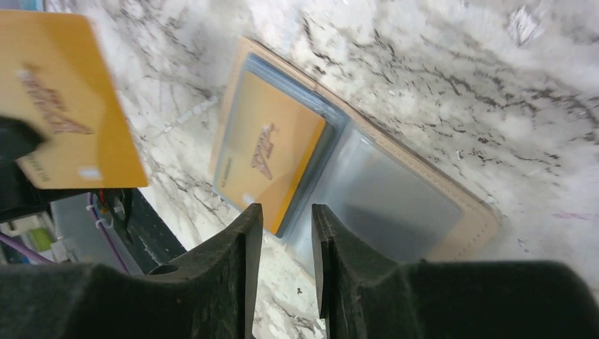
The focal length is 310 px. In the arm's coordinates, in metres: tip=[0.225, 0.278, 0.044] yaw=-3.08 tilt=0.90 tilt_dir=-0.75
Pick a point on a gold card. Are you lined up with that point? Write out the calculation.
Gold card: at (56, 91)
Where the gripper would land, going straight down: (323, 193)
Error right in the image ≈ -0.056 m
Error up in the image ≈ 0.057 m
Image right, in the arm's axes = (cos(yaw), sin(yaw)) = (cos(-3.08), sin(-3.08)) = (-0.998, -0.062)
Image up, in the arm's axes = (-sin(yaw), cos(yaw)) = (0.062, -0.998)
Move = error right × image right + error up × image up = -0.056 × (-0.998, -0.062) + 0.057 × (0.062, -0.998) = (0.059, -0.053) m
Goal = tip + move = (0.225, 0.278) + (0.059, -0.053) = (0.284, 0.225) m
Distance to move = √(0.059² + (-0.053)²) = 0.079 m
Lined up (within 0.02 m)? 0.079 ≥ 0.02, so no
